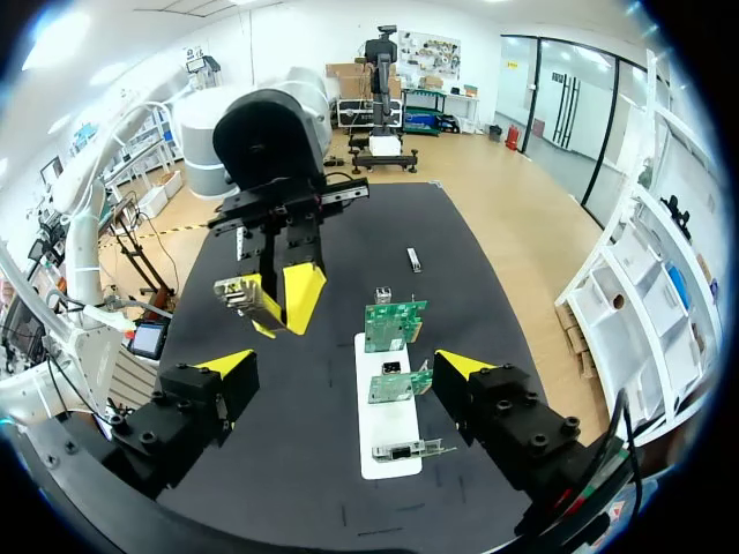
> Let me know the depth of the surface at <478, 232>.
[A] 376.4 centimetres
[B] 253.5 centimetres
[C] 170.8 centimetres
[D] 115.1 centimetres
C
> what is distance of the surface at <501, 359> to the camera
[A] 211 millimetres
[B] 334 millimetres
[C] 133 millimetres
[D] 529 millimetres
B
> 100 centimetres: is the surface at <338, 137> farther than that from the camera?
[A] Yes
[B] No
A
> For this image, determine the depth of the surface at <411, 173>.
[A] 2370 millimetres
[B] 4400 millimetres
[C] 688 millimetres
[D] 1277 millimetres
A
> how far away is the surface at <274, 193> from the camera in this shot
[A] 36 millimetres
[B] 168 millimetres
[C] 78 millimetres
B
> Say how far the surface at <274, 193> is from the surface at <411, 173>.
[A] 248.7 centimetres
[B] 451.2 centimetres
A
